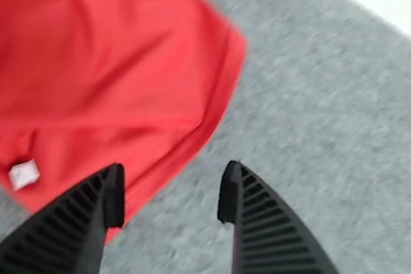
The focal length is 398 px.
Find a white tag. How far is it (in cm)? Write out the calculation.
Location: (22, 174)
Endpoints: (20, 163), (27, 184)
Size in the image = √((27 - 20)² + (184 - 163)²) = 22 px
Actual size ≈ 1.5 cm
Distance from the camera = focal length × actual size / size in the image = 398 × 1.5 / 22 = 27.1 cm
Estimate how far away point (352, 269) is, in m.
0.315
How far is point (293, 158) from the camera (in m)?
0.335
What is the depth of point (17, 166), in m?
0.272
